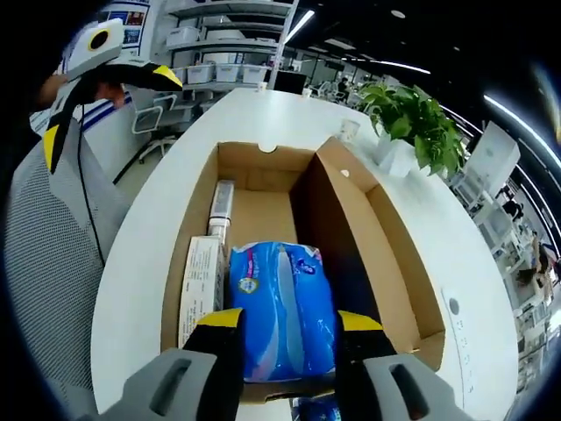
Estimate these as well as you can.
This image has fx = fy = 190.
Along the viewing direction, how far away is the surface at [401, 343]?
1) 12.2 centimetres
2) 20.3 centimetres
1)

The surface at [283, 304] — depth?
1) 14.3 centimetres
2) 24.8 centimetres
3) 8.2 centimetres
1)

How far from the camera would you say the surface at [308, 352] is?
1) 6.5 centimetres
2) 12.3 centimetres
2)

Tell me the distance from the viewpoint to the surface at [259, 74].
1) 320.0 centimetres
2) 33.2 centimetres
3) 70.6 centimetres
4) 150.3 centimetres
4)

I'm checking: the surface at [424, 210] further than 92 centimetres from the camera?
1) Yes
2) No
2)

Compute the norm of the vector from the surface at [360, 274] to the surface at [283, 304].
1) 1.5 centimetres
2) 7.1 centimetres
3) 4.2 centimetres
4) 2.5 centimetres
2)

